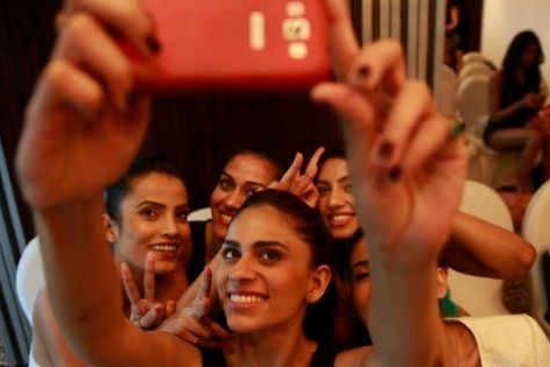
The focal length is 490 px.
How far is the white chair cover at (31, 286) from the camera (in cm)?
129.2
